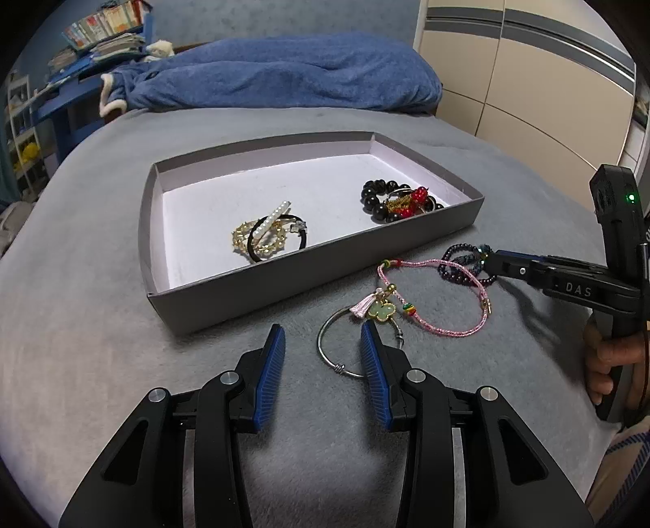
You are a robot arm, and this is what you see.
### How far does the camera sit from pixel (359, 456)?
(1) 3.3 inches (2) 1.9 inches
(1) 3.3 inches

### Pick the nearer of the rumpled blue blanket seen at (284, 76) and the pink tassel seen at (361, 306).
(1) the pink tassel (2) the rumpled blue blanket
(1) the pink tassel

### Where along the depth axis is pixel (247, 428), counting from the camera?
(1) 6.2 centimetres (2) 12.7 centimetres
(1) 6.2 centimetres

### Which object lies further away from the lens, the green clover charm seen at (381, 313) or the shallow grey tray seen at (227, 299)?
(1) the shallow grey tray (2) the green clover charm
(2) the green clover charm

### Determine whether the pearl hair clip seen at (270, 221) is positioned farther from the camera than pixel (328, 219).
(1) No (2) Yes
(1) No

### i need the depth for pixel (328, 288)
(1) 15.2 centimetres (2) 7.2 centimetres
(1) 15.2 centimetres

